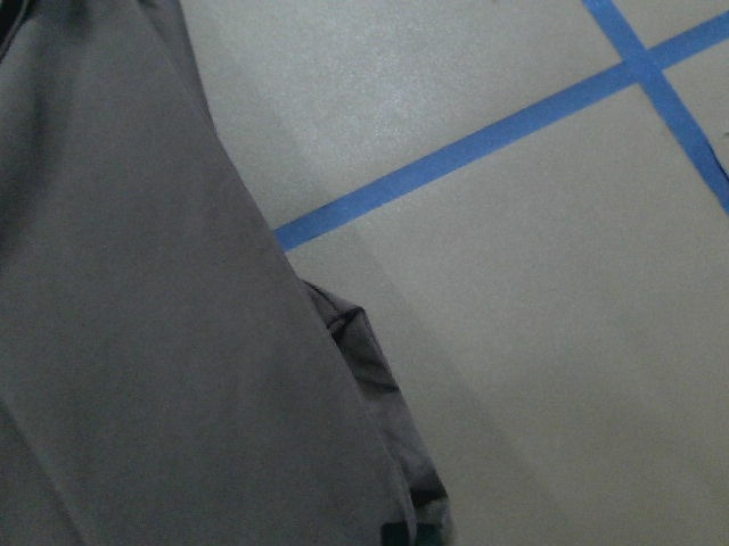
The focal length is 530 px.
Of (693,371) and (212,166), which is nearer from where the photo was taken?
(693,371)

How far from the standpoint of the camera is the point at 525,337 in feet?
0.602

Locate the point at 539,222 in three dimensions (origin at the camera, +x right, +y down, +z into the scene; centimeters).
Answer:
(6.3, -1.8, 19.1)

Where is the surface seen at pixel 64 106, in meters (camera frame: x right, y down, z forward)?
(-0.117, -0.064, 0.205)

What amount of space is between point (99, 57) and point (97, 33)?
1.0cm

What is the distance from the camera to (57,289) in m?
0.195

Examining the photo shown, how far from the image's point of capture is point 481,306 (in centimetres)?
18.7

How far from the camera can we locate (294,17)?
0.718ft

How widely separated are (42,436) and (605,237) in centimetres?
21.3

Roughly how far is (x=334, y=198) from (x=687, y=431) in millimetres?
145

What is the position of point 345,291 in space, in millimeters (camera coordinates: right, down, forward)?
(-7, 8, 193)

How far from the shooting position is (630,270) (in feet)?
0.607

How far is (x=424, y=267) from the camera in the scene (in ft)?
0.629

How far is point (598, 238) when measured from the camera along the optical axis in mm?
188

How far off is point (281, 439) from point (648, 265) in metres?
0.141

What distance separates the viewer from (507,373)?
0.595 feet

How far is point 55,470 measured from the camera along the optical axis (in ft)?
0.608

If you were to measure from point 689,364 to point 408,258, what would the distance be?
0.101m

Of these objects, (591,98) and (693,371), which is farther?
(591,98)

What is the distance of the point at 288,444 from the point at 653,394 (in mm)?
124

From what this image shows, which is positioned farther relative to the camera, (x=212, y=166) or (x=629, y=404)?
(x=212, y=166)
